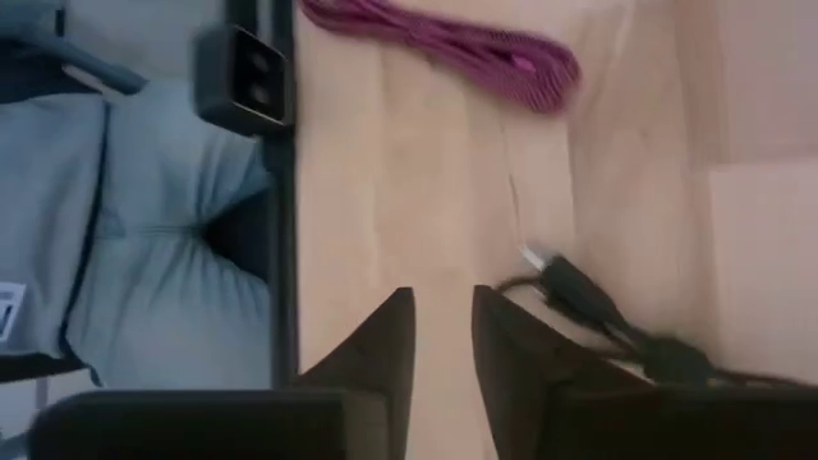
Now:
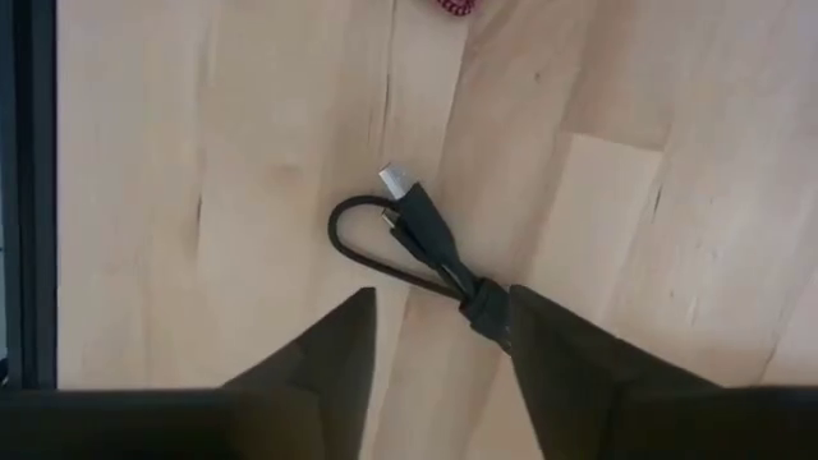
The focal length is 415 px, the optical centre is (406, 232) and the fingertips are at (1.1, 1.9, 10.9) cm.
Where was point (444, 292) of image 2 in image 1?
[622, 358]
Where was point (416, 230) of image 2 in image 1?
[567, 295]
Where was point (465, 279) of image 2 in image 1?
[639, 340]
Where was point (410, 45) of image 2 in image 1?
[523, 148]
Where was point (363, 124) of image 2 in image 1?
[499, 218]
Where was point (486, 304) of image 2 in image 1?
[671, 362]
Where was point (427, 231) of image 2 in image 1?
[579, 295]
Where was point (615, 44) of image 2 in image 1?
[715, 80]
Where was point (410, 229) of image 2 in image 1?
[562, 295]
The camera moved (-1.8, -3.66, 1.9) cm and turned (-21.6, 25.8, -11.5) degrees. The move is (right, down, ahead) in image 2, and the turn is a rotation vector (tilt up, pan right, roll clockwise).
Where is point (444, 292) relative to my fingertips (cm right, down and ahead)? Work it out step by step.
In image 1: (622, 358)
Lens distortion: small
Corrected for the turn = (622, 358) rotated by (21.6, -25.8, 11.5) degrees = (403, 209)
Disparity in y = 209 - 292 = -83 px
Pixels from centre = 209 - 232 = -23 px
Depth = (focal length · move down - pixels from centre · move ahead) / disparity = (415 · (-3.66) - (-23) · 1.9) / (-83) = (-1518.9 - (-43.7)) / (-83) = -1475.2 / (-83) = 17.8 cm
Right of the camera = (x - centre x) · depth / focal length = (444 - 406) · 17.8 / 415 = 1.6 cm
Down from the camera = (y - centre y) · depth / focal length = (292 - 232) · 17.8 / 415 = 2.6 cm
From the fingertips = (right, down, depth) - fingertips = (1.6, 2.6, 17.8) - (1.1, 1.9, 10.9) = (0.5, 0.7, 6.9) cm
Between the fingers? no
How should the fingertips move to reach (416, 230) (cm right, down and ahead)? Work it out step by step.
In image 1: (567, 295)
Lens distortion: small
Corrected for the turn = (567, 295) rotated by (21.6, -25.8, 11.5) degrees = (373, 147)
Disparity in y = 147 - 230 = -83 px
Pixels from centre = 147 - 232 = -85 px
Depth = (focal length · move down - pixels from centre · move ahead) / disparity = (415 · (-3.66) - (-85) · 1.9) / (-83) = (-1518.9 - (-161.5)) / (-83) = -1357.4 / (-83) = 16.4 cm
Right of the camera = (x - centre x) · depth / focal length = (416 - 406) · 16.4 / 415 = 0.4 cm
Down from the camera = (y - centre y) · depth / focal length = (230 - 232) · 16.4 / 415 = -0.1 cm
From the fingertips = (right, down, depth) - fingertips = (0.4, -0.1, 16.4) - (1.1, 1.9, 10.9) = (-0.7, -2.0, 5.5) cm
Between the fingers? no
